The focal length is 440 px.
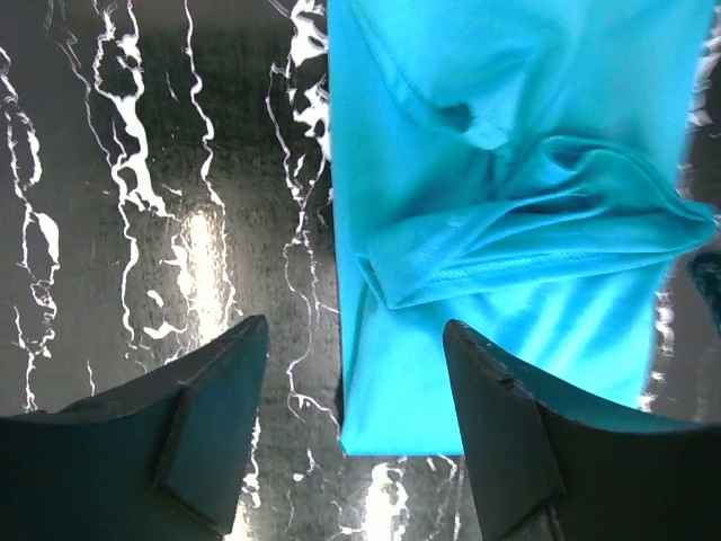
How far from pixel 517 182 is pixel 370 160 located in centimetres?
7.7

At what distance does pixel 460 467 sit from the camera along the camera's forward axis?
30.3 cm

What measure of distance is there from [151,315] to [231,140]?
0.11 m

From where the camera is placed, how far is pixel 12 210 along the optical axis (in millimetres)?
233

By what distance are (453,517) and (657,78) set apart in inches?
12.05

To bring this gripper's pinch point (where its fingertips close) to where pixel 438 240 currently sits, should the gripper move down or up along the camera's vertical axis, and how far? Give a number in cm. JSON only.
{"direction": "up", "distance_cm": 3.5}

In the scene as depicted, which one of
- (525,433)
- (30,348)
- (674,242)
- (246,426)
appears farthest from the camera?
(30,348)

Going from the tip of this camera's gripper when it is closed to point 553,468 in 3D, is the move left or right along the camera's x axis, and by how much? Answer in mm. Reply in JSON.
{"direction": "right", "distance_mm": 32}

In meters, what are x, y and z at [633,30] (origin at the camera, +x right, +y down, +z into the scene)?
(0.138, -0.124, 0.221)

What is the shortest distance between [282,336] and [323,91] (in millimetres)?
141

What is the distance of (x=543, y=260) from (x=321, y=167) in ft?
0.42

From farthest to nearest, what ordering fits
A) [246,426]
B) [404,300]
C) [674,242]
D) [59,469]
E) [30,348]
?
[30,348] → [674,242] → [404,300] → [246,426] → [59,469]

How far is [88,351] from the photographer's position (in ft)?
0.84

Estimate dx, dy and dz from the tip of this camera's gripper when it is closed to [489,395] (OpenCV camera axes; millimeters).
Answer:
(31, 9, -48)

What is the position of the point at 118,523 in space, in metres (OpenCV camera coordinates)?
(-0.037, 0.037, 0.065)

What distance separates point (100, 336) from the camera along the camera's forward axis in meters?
0.26

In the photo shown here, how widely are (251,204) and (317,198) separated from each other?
0.119 feet

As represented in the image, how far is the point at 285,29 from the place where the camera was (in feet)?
0.73

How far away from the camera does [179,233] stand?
0.24 meters

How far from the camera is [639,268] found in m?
0.25

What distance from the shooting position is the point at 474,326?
9.66 inches

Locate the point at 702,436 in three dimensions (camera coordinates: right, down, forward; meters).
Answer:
(0.033, 0.016, 0.042)

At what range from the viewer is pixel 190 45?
0.22m

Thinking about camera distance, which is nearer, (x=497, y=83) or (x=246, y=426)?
(x=246, y=426)

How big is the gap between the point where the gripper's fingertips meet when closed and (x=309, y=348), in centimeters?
12.7

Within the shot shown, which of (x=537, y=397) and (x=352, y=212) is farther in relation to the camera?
(x=352, y=212)

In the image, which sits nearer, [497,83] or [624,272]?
[497,83]
